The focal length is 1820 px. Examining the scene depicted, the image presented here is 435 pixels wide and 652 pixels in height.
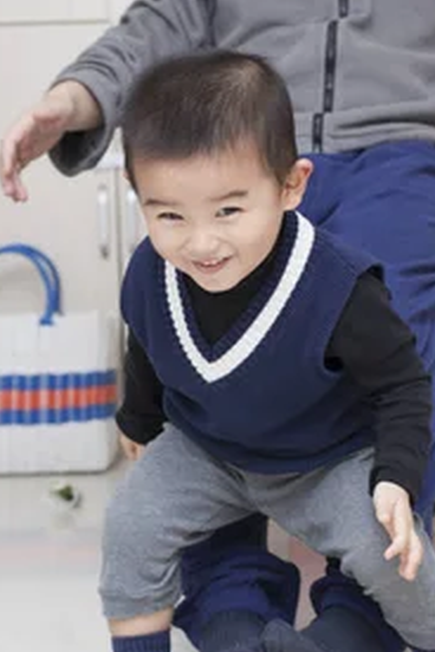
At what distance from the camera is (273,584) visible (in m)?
1.85

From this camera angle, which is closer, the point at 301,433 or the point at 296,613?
the point at 301,433

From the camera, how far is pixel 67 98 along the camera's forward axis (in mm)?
2066

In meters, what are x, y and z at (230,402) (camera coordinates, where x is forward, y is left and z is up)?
(1.68, -0.01, -0.07)

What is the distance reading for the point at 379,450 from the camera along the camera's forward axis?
63.4 inches

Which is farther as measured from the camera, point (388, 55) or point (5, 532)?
point (5, 532)

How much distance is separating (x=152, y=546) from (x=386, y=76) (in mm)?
762

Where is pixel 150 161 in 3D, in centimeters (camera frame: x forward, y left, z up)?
(154, 6, 14)

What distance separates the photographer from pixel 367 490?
1709 millimetres

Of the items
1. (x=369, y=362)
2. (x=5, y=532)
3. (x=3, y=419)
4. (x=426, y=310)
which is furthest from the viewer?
(x=3, y=419)

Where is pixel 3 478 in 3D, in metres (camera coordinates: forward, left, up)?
(3.31, 0.39, -0.28)

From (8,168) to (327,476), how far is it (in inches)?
19.2

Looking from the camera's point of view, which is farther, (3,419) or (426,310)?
(3,419)

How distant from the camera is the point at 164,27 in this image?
2.33 m

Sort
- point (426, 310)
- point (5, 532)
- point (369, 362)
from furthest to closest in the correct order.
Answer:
point (5, 532) > point (426, 310) > point (369, 362)

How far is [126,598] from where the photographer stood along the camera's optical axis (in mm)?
1740

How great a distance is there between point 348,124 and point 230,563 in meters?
0.62

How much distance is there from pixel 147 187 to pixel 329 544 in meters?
0.40

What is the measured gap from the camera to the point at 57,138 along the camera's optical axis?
207cm

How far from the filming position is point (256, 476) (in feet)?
5.79

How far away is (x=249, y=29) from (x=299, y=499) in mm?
787

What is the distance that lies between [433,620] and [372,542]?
0.31ft

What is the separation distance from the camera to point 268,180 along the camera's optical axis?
5.16 feet
